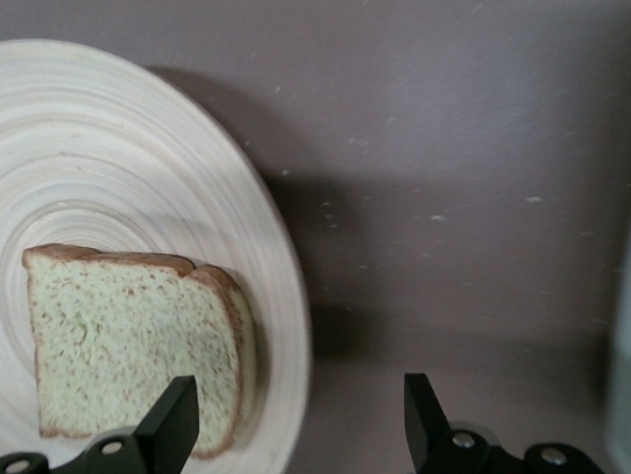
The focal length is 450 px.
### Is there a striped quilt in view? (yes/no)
No

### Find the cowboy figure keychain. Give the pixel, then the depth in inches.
Not found

### Give a pixel on the plate, and its distance along the optical axis in inches.
(130, 154), 9.6 inches

### Check if pixel (108, 195) is closer to camera than pixel (409, 87). (yes/no)
No

